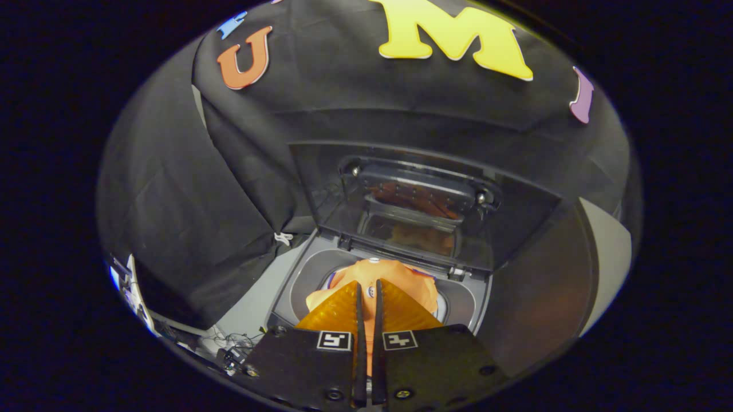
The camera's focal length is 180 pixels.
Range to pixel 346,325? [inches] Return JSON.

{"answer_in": 3.1}

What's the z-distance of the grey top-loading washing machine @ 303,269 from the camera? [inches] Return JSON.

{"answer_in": 12.3}

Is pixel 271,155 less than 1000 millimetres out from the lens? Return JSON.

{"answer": true}

